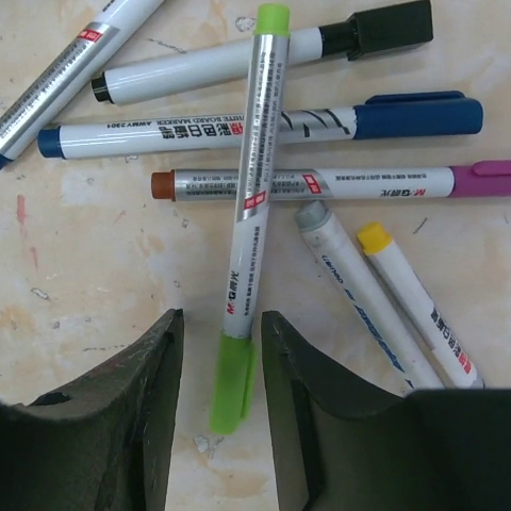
The true width of the blue cap at 422,114 is 1.4 cm.
The estimate for the length of the blue cap at 422,114 is 4.1 cm.
Seen from the camera, the green-ended pen at 237,359 lies at a depth of 14.4 cm.
The picture puts the green cap at 280,16 at a depth of 11.1 cm.
